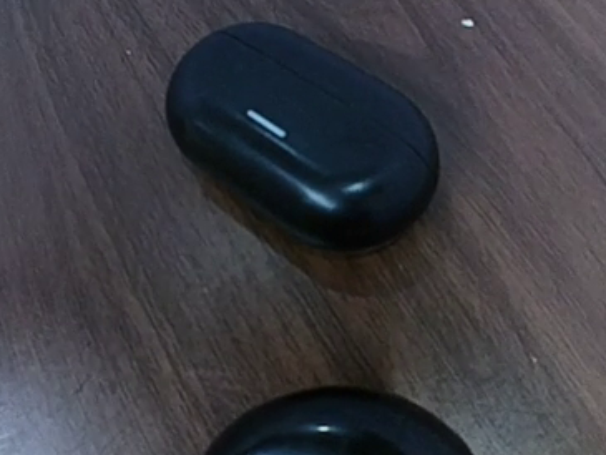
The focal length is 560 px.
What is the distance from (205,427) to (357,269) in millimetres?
48

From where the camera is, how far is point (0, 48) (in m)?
0.164

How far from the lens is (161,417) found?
115mm

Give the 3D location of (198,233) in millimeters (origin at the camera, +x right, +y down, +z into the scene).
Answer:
(-24, 1, 131)

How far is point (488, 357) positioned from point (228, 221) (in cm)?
6.6

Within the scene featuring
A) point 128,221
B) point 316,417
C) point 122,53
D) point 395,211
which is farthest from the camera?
point 122,53

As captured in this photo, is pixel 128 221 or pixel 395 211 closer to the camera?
pixel 395 211

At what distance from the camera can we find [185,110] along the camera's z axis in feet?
0.397

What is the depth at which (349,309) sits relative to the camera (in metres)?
0.120

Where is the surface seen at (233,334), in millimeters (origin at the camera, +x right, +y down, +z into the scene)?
(-15, 23, 121)

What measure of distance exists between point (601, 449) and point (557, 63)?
3.94 inches

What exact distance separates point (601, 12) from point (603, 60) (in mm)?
20

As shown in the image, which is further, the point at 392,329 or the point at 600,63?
the point at 600,63

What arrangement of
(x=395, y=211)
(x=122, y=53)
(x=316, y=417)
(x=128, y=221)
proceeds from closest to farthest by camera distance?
(x=316, y=417) < (x=395, y=211) < (x=128, y=221) < (x=122, y=53)

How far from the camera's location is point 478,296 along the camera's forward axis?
0.388 ft

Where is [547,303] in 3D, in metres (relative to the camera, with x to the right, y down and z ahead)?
(0.054, 0.017, 0.116)

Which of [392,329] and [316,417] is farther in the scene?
[392,329]

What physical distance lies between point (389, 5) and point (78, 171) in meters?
0.098

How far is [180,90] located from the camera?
122mm

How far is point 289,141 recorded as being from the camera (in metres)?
0.111

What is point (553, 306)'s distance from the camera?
115mm

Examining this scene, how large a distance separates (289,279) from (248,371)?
0.072 feet

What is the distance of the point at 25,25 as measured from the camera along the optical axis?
0.166 m
